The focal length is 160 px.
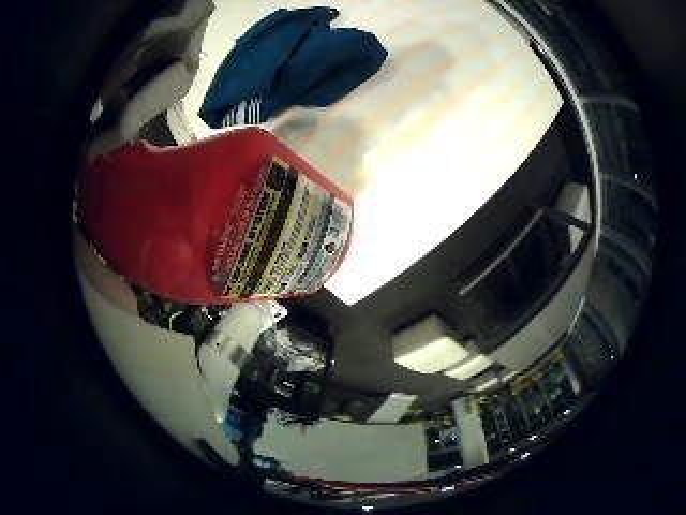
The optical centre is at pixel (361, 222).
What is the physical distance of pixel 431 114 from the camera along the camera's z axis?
263 millimetres

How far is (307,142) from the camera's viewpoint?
283mm

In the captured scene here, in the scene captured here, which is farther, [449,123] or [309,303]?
[309,303]

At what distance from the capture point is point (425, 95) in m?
0.253

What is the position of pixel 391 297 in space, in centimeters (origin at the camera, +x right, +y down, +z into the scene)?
(21.2, 65.4, 118.7)

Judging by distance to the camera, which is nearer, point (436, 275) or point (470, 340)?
point (436, 275)

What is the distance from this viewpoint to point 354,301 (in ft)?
1.242

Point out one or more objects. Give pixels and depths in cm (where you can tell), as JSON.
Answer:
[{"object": "red spray bottle", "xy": [183, 215]}, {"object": "printed label", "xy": [290, 232]}, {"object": "light wooden table", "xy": [461, 151], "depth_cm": 28.0}, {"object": "blue cloth", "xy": [296, 61]}]

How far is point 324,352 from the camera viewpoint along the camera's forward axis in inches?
41.88

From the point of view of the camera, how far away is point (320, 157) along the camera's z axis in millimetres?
290

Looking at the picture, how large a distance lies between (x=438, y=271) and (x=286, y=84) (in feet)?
4.267

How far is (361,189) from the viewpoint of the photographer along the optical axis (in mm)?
304

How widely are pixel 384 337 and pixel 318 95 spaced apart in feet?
6.043

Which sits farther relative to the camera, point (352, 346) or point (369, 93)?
point (352, 346)

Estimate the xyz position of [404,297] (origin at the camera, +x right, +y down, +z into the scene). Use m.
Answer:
(0.316, 0.659, 1.185)

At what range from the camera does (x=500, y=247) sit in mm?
1042

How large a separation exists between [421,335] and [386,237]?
1262 millimetres

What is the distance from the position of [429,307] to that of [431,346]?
1.100ft
